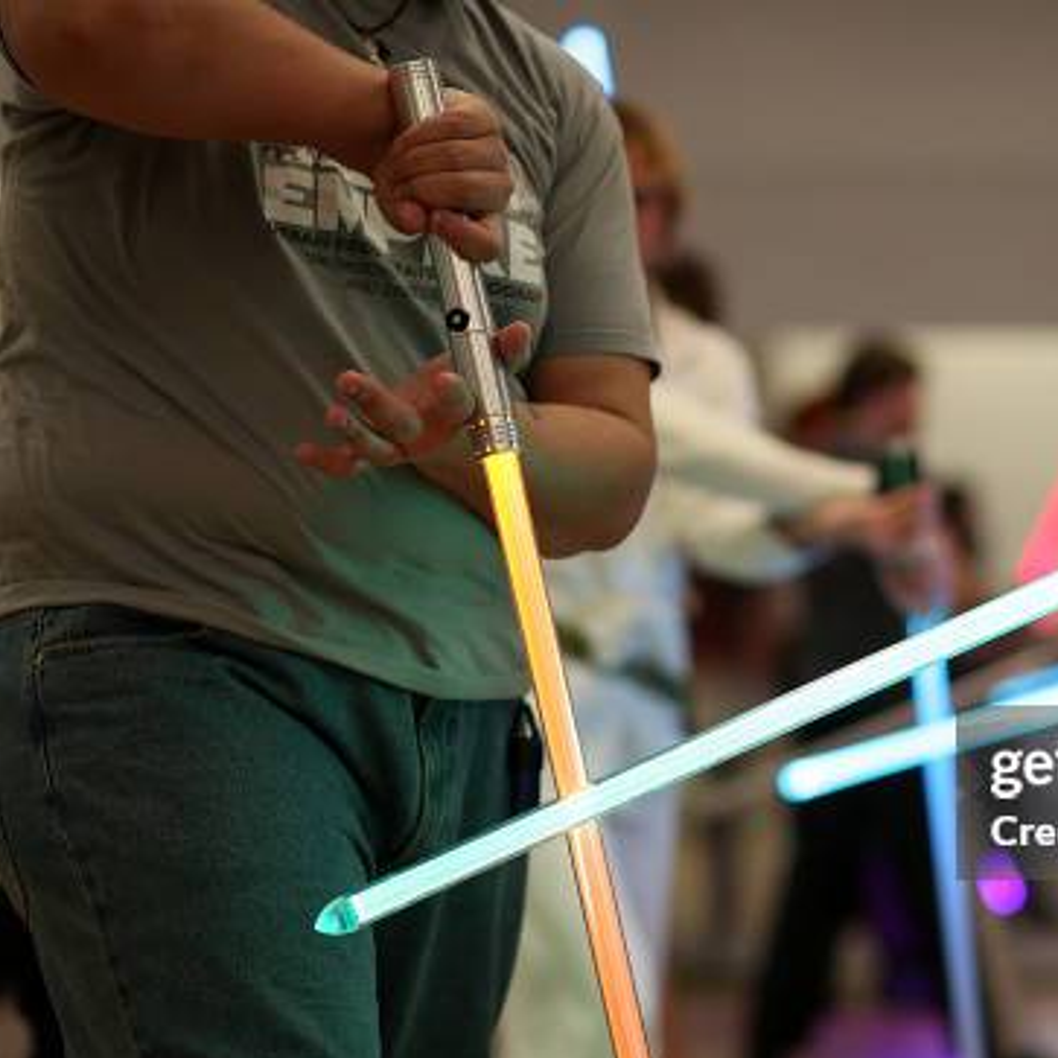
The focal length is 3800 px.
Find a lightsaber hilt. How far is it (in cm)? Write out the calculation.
Position in the image: (461, 287)
Endpoints: (406, 62), (499, 453)
Span in the image = √((499 − 406)² + (453 − 62)²) = 402 px
True span ≈ 32.2 cm
Depth = focal length × true span ÷ span in the image = 3800 × 32.2 ÷ 402 = 304.4 cm
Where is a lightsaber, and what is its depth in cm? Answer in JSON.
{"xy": [858, 677], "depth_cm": 306.3}
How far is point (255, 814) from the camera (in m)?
3.097
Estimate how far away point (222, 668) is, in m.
3.117
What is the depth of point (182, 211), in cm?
315.2
